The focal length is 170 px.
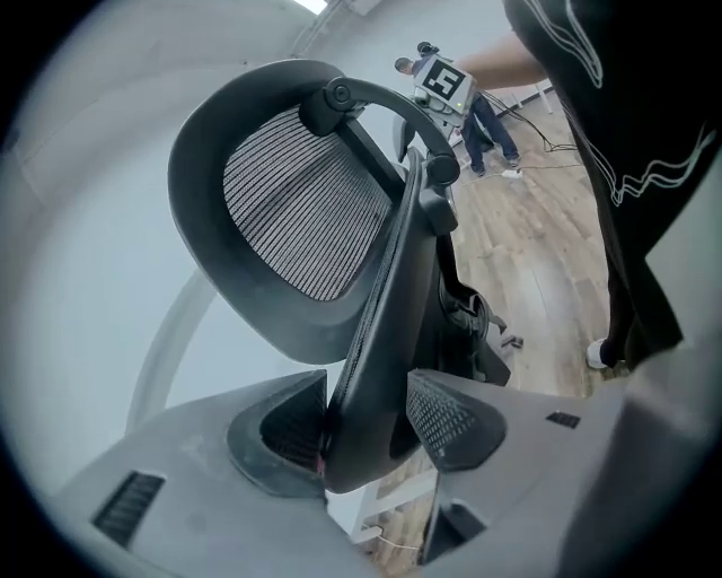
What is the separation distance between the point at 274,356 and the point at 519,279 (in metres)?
1.650

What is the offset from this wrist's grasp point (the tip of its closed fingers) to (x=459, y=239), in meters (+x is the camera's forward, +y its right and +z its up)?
(1.311, 0.891, 0.499)

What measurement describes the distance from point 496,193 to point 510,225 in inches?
19.53

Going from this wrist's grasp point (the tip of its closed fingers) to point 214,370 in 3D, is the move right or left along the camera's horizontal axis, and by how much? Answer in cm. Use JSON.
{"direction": "left", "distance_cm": 84.9}

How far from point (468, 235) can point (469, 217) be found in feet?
0.815

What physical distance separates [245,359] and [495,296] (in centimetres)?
162.4

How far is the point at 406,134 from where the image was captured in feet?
0.842

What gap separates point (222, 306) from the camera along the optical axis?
85.1 centimetres

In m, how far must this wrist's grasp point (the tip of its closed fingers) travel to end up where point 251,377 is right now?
1.145

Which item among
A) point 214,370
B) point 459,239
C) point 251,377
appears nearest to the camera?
point 214,370

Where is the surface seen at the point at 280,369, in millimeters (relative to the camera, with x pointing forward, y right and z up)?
(1018, -549, -548)

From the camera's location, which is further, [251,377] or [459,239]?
[459,239]

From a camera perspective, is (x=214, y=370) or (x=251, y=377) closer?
(x=214, y=370)

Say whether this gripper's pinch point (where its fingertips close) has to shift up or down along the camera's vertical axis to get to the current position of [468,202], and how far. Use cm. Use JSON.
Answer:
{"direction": "up", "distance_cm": 96.4}

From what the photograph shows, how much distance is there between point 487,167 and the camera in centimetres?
150.3

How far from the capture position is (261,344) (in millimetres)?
970

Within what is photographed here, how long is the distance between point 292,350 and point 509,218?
5.459ft

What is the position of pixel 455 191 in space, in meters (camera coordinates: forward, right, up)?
(1.809, 1.158, 1.209)

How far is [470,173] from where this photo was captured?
1.708m

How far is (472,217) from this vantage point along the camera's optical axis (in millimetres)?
1406

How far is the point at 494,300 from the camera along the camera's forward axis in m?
0.934

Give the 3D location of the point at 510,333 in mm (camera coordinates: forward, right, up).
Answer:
(771, 839, -258)

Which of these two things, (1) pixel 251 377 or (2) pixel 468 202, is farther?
(2) pixel 468 202

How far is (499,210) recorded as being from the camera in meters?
1.172

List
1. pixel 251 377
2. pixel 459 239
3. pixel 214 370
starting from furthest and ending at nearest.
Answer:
pixel 459 239
pixel 251 377
pixel 214 370

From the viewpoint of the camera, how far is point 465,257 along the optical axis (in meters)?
1.282

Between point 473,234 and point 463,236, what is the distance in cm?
9.9
